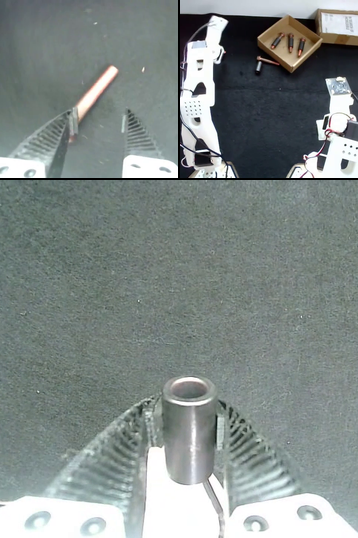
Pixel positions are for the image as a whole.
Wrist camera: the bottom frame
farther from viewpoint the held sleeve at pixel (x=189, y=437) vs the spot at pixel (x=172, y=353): The spot at pixel (x=172, y=353)
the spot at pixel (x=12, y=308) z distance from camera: 22.5 cm
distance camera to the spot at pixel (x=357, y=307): 22.5 cm
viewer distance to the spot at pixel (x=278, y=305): 22.4 cm
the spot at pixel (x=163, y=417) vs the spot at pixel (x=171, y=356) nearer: The spot at pixel (x=163, y=417)
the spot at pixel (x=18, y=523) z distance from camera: 7.4 cm
